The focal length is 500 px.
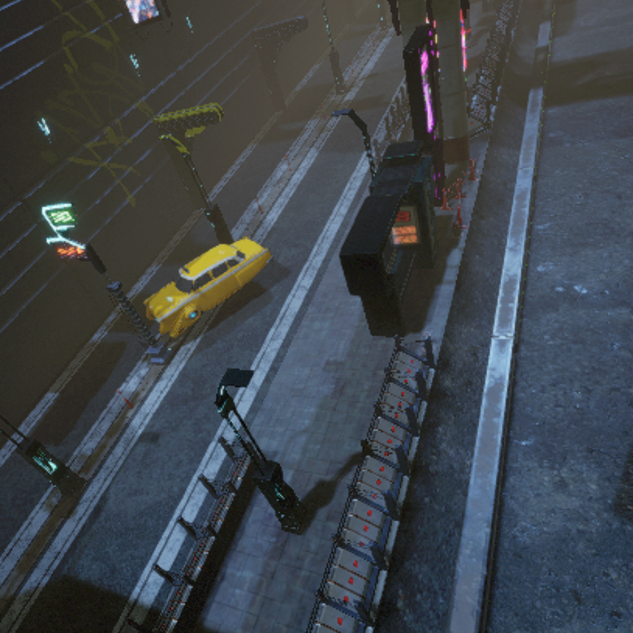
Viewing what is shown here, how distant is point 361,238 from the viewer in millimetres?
13898

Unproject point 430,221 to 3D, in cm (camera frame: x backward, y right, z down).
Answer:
(-1734, 372, -307)

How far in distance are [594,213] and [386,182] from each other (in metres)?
8.92

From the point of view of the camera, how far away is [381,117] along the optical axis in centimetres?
2964

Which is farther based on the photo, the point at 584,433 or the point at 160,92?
the point at 160,92

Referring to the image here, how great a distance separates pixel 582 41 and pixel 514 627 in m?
33.5

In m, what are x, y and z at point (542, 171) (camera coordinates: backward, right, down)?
(-22.98, 9.65, -6.11)

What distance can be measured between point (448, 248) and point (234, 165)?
54.9 feet

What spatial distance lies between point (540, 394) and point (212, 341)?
36.5ft

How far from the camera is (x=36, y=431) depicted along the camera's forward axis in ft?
56.8

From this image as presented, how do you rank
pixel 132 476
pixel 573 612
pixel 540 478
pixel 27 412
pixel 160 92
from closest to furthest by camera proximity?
pixel 573 612 < pixel 540 478 < pixel 132 476 < pixel 27 412 < pixel 160 92

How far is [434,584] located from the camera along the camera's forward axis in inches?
437

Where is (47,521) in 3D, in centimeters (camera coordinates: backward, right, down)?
(-1404, -818, 625)

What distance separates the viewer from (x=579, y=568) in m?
10.8

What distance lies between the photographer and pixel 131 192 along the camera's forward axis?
76.3 ft

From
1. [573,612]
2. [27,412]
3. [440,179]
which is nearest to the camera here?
[573,612]

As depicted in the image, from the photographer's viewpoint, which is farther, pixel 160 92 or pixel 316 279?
pixel 160 92

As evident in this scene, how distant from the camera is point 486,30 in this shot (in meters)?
35.3

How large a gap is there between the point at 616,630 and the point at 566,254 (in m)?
12.5

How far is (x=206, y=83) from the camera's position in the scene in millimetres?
28392

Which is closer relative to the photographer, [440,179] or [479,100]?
[440,179]

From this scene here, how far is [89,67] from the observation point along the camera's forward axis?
70.0ft

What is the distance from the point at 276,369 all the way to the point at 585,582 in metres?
10.0
